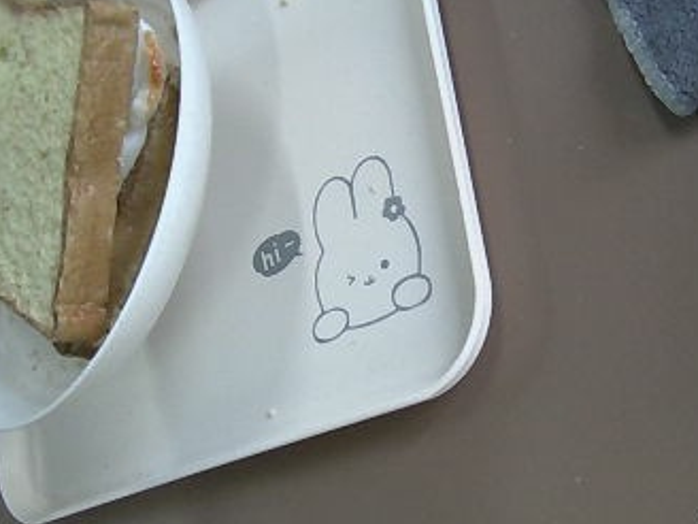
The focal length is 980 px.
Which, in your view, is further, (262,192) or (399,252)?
(262,192)

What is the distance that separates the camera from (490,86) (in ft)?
1.126

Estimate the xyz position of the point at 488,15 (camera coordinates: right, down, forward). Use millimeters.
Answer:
(49, -87, 349)

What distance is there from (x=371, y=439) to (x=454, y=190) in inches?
3.76

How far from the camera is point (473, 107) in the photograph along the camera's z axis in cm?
34.7

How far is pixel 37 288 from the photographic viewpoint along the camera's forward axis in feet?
1.263

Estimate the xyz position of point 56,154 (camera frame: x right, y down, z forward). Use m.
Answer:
(-0.106, -0.039, 0.377)

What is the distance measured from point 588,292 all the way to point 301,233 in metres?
0.134

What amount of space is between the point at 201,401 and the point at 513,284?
0.537ft

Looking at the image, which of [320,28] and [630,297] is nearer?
[630,297]

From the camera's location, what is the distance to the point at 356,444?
1.190ft

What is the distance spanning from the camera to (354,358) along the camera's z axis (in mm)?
367

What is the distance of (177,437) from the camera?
433 millimetres

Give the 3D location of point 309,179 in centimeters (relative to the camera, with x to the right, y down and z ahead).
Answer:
(-1.5, -3.2, 39.8)

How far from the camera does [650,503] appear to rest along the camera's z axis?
279 mm

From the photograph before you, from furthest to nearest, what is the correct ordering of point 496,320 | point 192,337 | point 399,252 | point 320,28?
1. point 192,337
2. point 320,28
3. point 399,252
4. point 496,320

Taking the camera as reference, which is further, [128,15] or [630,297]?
[128,15]

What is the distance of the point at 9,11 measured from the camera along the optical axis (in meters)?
0.391

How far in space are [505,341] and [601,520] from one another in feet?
0.219

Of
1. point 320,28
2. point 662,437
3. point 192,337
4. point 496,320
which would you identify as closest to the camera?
point 662,437

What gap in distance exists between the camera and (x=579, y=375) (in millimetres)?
302

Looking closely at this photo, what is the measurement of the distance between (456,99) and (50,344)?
7.39 inches

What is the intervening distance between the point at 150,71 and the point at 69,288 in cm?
8.6
